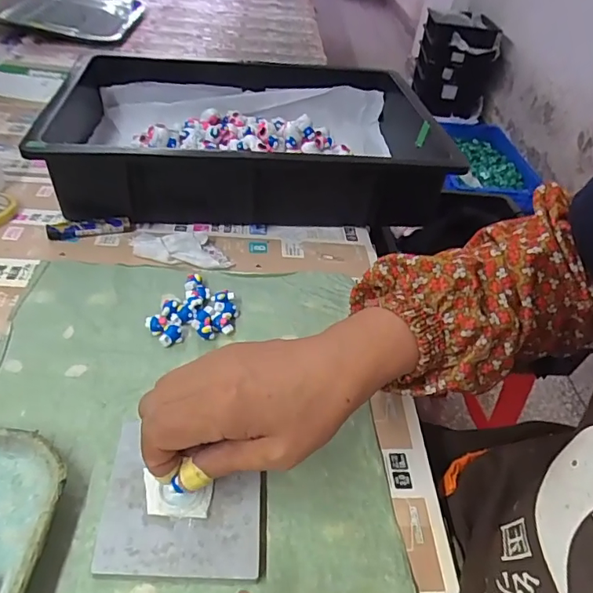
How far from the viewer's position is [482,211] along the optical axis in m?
0.992

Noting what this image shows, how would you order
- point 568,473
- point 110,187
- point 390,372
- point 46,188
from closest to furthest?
point 568,473, point 390,372, point 110,187, point 46,188

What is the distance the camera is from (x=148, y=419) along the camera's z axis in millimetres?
285

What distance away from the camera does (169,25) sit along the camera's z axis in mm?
1154

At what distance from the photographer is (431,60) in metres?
2.492

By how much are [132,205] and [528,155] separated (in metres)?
2.191

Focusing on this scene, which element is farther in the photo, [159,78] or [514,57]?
[514,57]

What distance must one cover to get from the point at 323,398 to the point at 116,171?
33.1 centimetres

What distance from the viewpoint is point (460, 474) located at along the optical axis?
39.3 cm

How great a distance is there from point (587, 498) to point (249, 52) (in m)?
1.069

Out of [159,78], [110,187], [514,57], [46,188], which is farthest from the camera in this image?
[514,57]

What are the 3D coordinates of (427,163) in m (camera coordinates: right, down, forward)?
(0.135, -0.138, 0.514)

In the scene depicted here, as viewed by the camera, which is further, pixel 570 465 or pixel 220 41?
pixel 220 41

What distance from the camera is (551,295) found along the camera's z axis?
0.347 m

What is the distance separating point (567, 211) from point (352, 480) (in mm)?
247

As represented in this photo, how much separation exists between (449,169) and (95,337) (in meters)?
0.384

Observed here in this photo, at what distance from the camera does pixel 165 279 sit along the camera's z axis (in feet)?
1.545

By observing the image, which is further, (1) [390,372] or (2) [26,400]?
(2) [26,400]

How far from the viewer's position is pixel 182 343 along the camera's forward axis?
0.419 metres

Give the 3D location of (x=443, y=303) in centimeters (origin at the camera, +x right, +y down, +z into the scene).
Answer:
(9.5, 0.4, 32.0)

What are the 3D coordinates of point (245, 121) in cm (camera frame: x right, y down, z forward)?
(-7.3, -25.3, 72.0)

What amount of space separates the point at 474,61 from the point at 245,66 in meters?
2.236

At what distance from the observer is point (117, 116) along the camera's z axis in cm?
72.5
